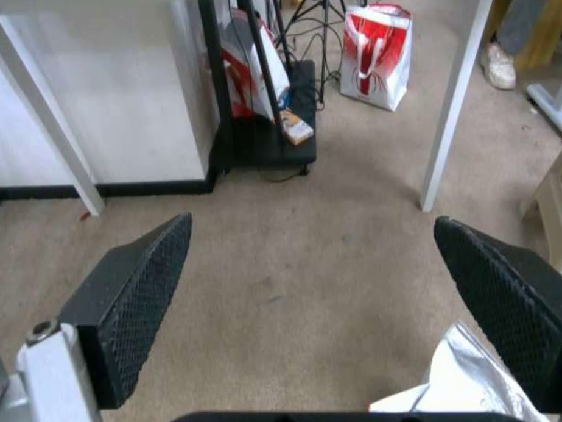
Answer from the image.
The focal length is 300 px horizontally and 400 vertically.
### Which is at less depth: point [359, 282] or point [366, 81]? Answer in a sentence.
Between point [359, 282] and point [366, 81], the one that comes first in depth is point [359, 282].

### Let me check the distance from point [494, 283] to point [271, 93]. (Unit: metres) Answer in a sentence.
The Euclidean distance from point [494, 283] to point [271, 93] measures 1.012 meters.

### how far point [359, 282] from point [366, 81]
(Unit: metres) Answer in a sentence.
Measured in 3D, the distance from point [359, 282] to point [366, 81] is 0.791 meters.

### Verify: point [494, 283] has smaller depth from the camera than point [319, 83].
Yes.

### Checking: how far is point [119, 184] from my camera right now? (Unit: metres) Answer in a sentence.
From where the picture was taken, point [119, 184] is about 1.141 meters away.

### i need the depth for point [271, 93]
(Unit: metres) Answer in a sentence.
In camera coordinates, point [271, 93] has a depth of 1.039 meters.

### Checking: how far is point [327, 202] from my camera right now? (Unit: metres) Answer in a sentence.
The distance between the lens and point [327, 202] is 1.058 meters.

